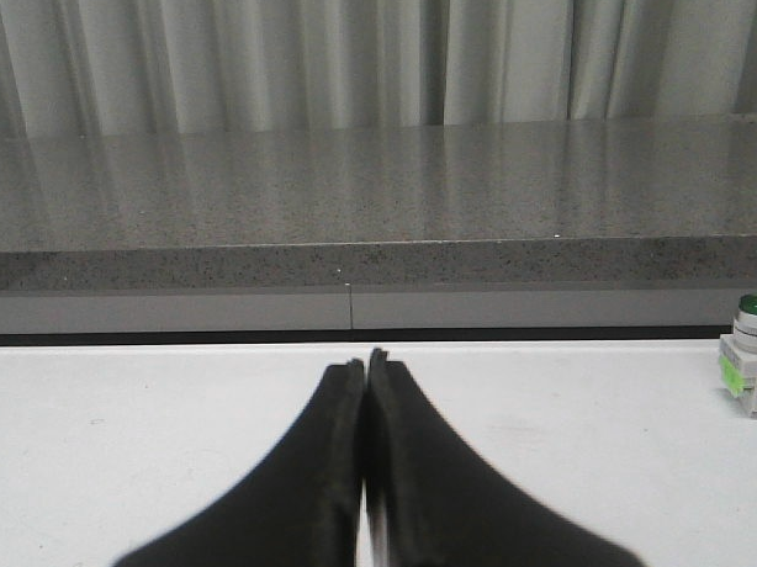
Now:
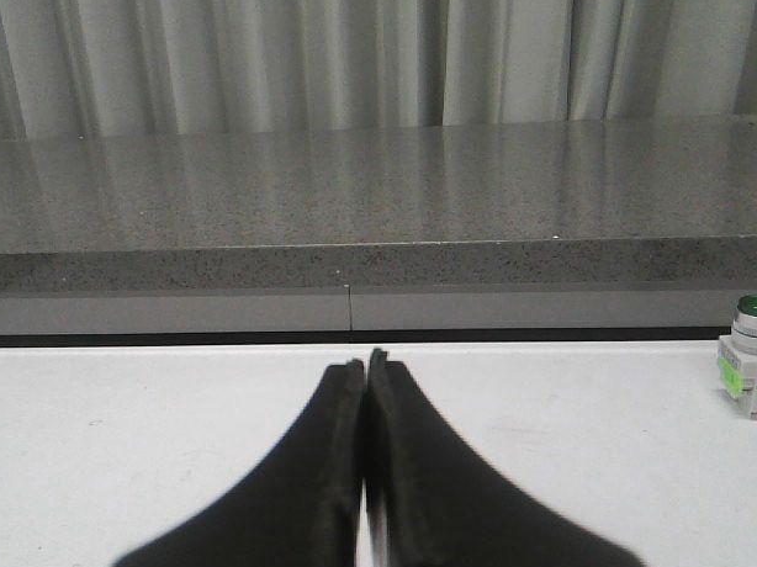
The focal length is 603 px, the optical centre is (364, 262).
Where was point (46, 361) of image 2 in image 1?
[46, 360]
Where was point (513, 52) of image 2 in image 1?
[514, 52]
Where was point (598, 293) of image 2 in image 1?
[599, 293]
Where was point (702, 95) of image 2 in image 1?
[702, 95]
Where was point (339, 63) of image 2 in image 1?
[340, 63]
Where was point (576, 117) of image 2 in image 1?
[577, 117]
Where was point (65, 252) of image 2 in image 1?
[66, 250]
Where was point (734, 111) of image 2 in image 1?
[734, 110]
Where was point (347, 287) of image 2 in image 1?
[347, 286]
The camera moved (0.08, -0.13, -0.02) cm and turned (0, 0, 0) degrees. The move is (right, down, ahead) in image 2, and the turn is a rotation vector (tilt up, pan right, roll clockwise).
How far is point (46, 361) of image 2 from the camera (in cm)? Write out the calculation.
Same point in image 1: (46, 360)
Lens distortion: small
With the camera's turn undone = (46, 360) rotated by (0, 0, 0) degrees = (46, 360)
Disparity in y = 360 − 361 = -1 px, too small to triangulate
Estimated depth ≈ 55.0 cm
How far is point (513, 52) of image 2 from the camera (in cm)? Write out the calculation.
Same point in image 1: (514, 52)
Lens distortion: small
With the camera's turn undone = (514, 52) rotated by (0, 0, 0) degrees = (514, 52)
Disparity in x = 514 − 513 = 1 px, too small to triangulate
Estimated depth ≈ 102.0 cm
